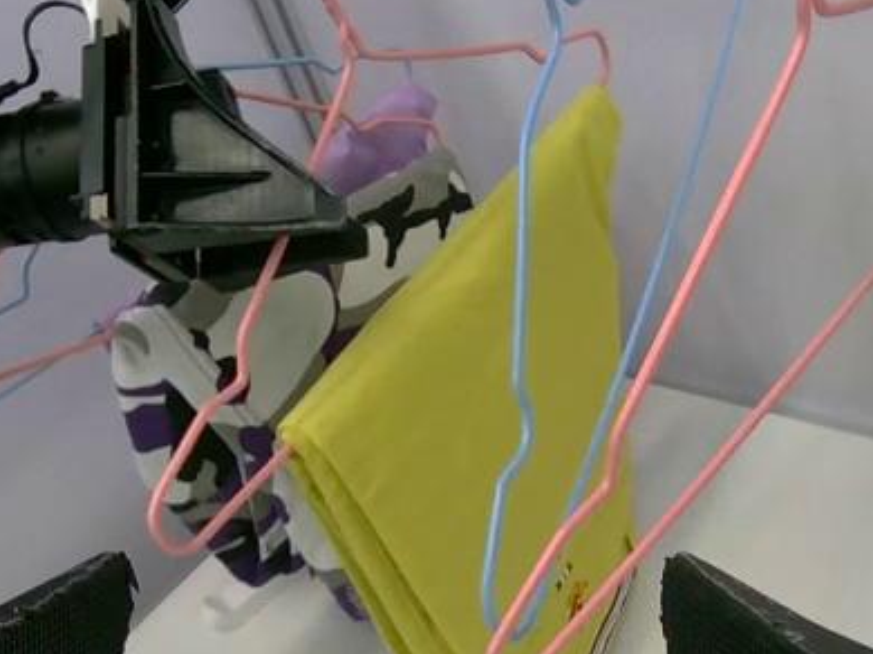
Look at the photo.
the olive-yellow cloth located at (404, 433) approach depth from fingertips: 8.4 in
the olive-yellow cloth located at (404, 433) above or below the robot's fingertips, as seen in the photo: above
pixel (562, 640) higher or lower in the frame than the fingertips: lower
